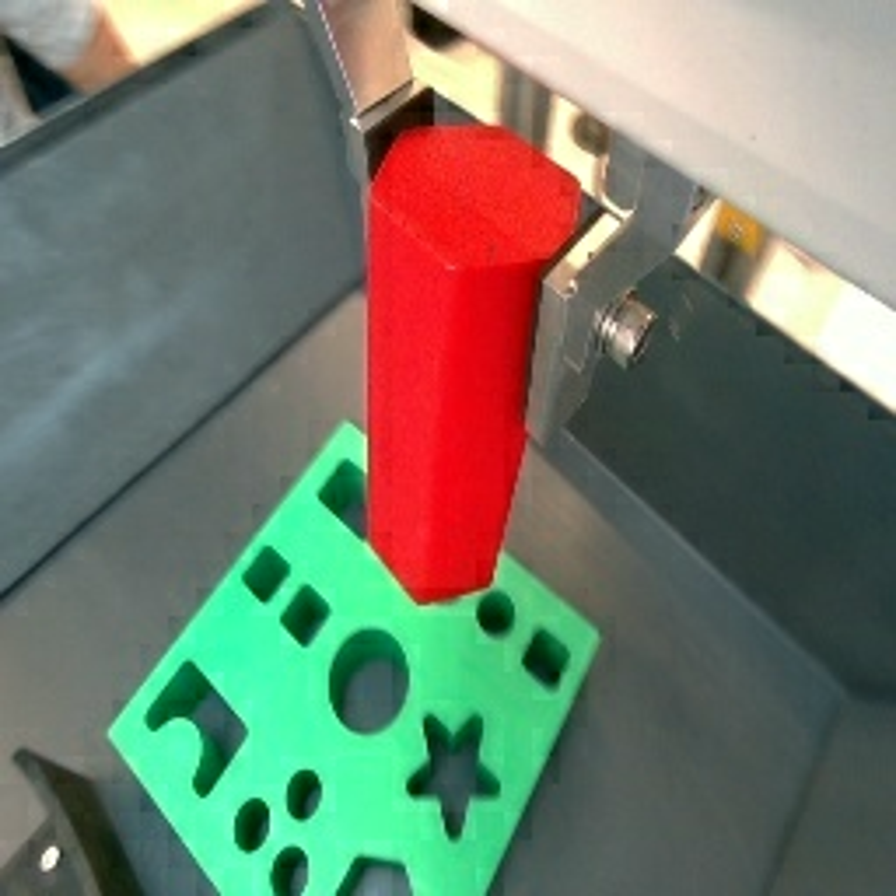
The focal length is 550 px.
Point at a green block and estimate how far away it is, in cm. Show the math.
Location: (309, 726)
Edges: (210, 599), (511, 834)
Apparent size = sqrt((511 - 210)**2 + (834 - 599)**2) = 382 px
Real size ~ 23.0 cm
Distance from the camera = focal length * real size / apparent size = 550 * 23.0 / 382 = 33.1 cm
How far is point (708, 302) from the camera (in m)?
0.35
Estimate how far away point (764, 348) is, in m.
0.34
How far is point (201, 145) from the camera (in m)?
0.48
